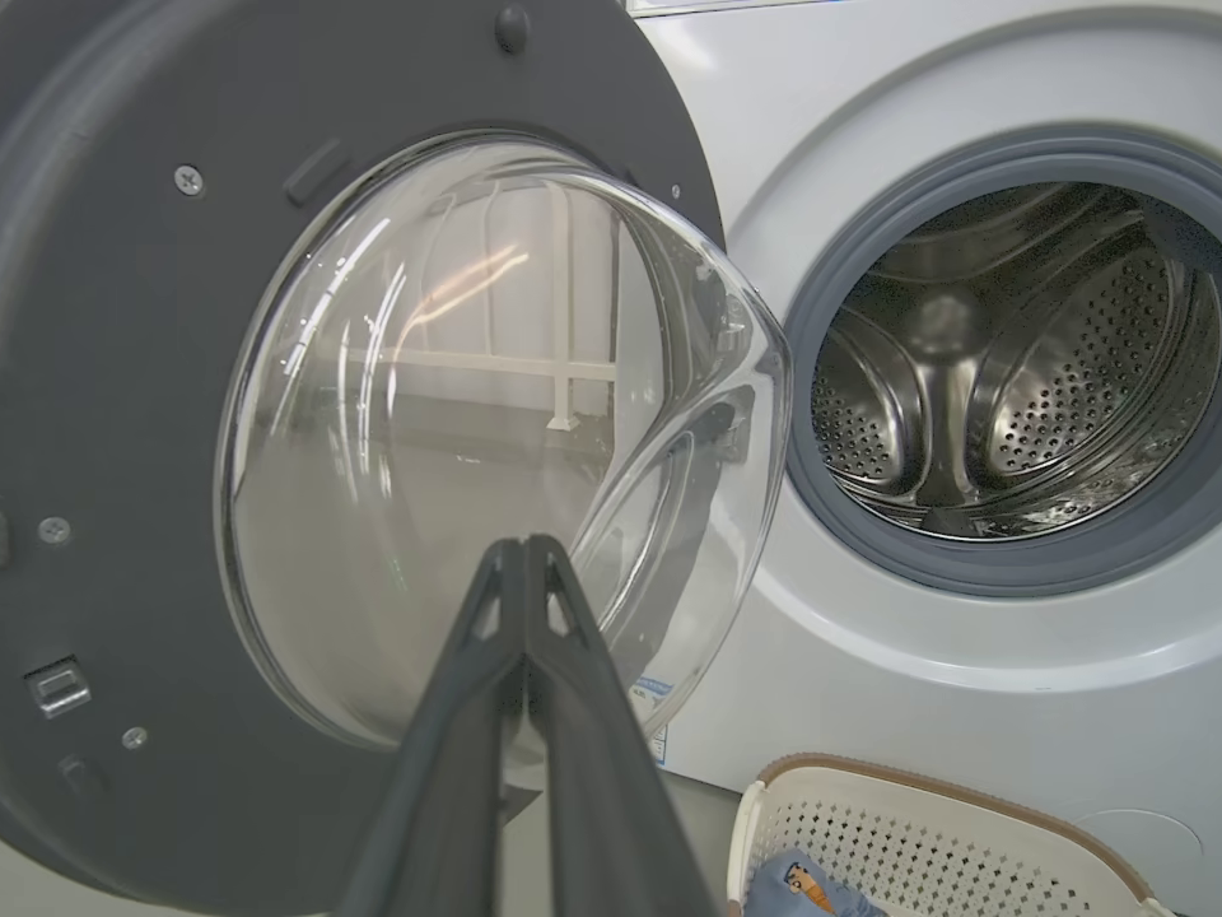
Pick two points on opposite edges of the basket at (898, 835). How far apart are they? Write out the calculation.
Actual size ≈ 26.7 cm
Opposite edges: (732, 835), (1090, 835)
Apparent size = 1090 − 732 = 358 px
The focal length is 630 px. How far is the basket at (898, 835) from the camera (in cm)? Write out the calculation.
Depth = focal length × actual size ÷ apparent size = 630 × 26.7 ÷ 358 = 47.0 cm
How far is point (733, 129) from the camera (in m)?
0.414
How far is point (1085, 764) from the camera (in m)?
0.474
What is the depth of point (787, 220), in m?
0.423
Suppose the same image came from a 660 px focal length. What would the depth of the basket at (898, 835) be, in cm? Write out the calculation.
Depth = focal length × actual size ÷ apparent size = 660 × 26.7 ÷ 358 = 49.2 cm
